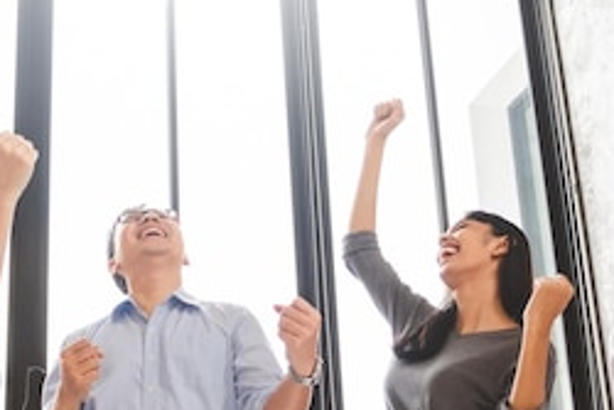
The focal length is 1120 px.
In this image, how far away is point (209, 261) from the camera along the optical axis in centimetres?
438

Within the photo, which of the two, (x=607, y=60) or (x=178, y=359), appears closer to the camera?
(x=178, y=359)

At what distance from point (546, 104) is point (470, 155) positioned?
442 millimetres

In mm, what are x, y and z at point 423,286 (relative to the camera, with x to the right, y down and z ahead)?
(460, 325, 4514)

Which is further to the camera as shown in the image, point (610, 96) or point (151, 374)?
point (610, 96)

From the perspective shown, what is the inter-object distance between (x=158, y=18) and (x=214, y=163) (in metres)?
0.68

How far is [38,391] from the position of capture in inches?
144

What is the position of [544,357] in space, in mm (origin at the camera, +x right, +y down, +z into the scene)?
(351, 228, 1701)

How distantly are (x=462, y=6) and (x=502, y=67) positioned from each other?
330 millimetres

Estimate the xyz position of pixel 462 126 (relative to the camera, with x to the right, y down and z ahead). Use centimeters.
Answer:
(67, -34, 497)

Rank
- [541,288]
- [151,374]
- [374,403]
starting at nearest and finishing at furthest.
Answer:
[541,288], [151,374], [374,403]

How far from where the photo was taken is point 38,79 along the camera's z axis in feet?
14.4

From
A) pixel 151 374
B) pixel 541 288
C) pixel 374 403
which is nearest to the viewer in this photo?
pixel 541 288

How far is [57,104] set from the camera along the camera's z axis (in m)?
4.45

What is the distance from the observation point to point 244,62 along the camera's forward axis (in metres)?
4.77

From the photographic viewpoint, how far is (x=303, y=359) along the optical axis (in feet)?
5.49

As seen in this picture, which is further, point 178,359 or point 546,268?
point 546,268

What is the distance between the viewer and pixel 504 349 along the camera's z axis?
189 cm

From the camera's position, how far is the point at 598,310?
184 inches

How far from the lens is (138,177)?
174 inches

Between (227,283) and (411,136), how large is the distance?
107cm

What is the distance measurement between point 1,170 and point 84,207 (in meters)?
3.34

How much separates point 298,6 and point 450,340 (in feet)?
10.2
